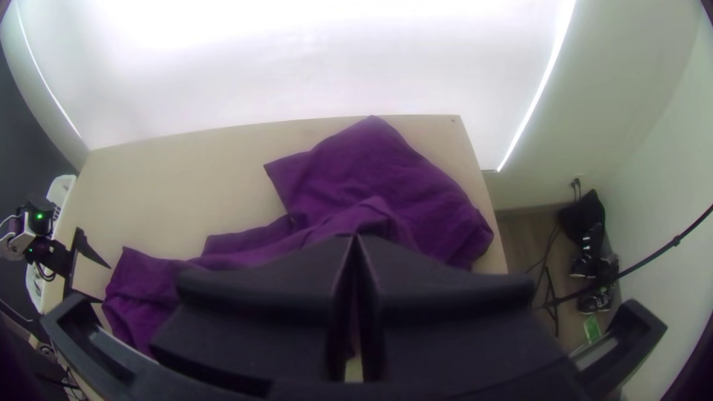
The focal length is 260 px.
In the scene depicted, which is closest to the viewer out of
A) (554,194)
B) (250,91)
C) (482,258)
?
(482,258)

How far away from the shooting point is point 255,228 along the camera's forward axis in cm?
37.2

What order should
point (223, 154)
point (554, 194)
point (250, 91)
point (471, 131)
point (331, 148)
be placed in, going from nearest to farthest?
point (331, 148), point (223, 154), point (250, 91), point (471, 131), point (554, 194)

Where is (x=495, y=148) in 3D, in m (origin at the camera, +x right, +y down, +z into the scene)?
(0.477, -0.074, 0.787)

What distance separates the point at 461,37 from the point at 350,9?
0.249 meters

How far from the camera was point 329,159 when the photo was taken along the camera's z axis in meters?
0.403

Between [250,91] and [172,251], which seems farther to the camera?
[250,91]

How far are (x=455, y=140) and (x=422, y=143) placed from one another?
0.068 metres

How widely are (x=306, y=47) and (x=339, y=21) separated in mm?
98

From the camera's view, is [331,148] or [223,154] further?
[223,154]

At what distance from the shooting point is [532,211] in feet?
3.820

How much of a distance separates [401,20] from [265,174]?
409 mm

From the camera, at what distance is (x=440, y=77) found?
1.884 feet

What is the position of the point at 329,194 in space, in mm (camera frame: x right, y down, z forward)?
(-39, 34, 359)

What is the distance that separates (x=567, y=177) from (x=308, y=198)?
1200 mm

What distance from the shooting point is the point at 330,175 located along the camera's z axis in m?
0.384

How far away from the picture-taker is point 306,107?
2.148 feet

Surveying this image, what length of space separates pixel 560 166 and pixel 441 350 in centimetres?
118.2

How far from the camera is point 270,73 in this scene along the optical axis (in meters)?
0.561

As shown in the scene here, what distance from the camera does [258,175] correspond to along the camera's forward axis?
0.435 meters

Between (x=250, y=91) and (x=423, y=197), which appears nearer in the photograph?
(x=423, y=197)

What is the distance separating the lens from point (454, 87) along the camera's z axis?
59.5cm

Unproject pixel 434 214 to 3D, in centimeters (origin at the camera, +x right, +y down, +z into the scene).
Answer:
(10.0, 5.8, 31.9)
